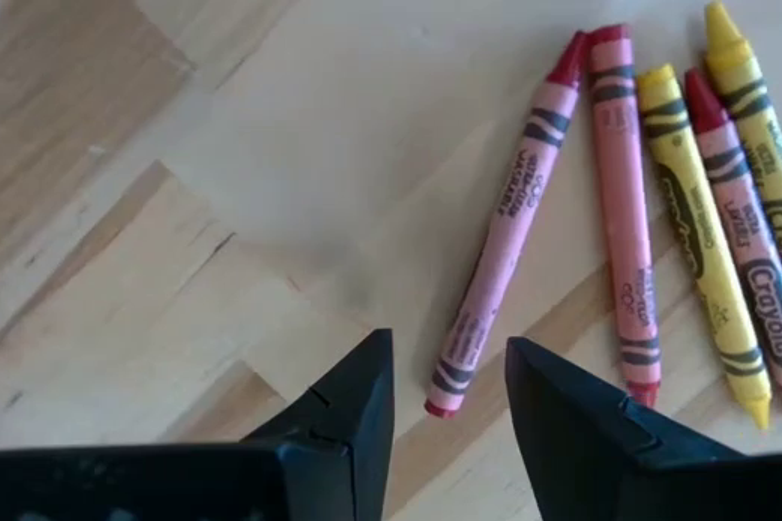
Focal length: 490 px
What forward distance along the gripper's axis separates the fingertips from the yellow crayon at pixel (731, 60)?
I'd say 1.5 cm.
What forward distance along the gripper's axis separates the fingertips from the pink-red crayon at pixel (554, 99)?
I'd say 1.3 cm.
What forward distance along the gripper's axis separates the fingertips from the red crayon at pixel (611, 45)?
I'd say 1.5 cm.
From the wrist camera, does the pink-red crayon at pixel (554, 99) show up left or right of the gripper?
That's right.
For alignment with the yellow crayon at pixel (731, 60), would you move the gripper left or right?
For the yellow crayon at pixel (731, 60), it's right.
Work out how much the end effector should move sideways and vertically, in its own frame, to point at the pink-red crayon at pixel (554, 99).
You'd move 1.9 cm to the right and 5.3 cm up.
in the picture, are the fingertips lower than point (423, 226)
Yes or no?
Yes.
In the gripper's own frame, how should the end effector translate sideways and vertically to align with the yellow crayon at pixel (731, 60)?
The in-plane displacement from the gripper axis to the yellow crayon at pixel (731, 60) amounts to 5.6 cm to the right and 6.1 cm up.
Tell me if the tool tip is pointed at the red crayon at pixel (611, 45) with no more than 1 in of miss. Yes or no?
no
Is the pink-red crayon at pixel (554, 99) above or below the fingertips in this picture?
In the picture, the pink-red crayon at pixel (554, 99) is above the fingertips.
